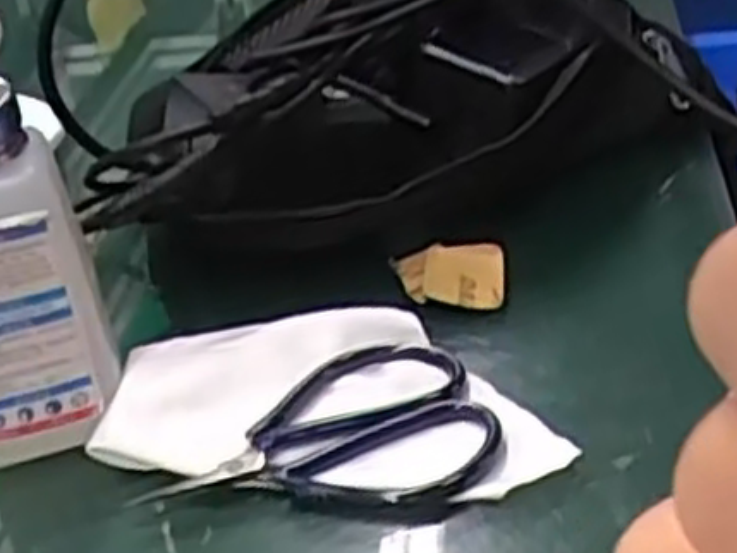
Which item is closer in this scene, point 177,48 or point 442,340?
point 442,340

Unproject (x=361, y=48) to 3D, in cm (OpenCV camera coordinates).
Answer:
(-0.3, -10.2, 53.6)

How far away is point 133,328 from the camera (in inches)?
22.84

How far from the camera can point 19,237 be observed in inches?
14.96

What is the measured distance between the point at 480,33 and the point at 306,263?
14.2 cm

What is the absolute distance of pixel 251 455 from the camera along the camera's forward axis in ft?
1.322

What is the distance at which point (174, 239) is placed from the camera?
0.491 metres

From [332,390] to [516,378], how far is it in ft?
0.216

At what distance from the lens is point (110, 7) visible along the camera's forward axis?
134.1cm

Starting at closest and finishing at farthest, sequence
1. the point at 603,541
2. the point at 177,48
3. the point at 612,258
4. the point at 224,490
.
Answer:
the point at 603,541 < the point at 224,490 < the point at 612,258 < the point at 177,48

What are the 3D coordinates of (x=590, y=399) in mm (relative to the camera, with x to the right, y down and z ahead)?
(76, 42, 413)

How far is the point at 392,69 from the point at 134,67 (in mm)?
1014

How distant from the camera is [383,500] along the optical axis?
1.249ft

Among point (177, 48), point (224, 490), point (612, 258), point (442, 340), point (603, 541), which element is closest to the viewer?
point (603, 541)

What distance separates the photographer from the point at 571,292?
48.9 centimetres

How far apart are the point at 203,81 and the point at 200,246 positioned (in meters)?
0.074

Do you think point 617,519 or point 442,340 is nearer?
point 617,519

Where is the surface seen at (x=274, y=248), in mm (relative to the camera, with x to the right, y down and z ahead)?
(-37, -11, 479)

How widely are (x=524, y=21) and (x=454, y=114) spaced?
68mm

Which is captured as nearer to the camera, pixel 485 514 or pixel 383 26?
pixel 485 514

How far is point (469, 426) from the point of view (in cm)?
41.0

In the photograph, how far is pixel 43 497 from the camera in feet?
1.429
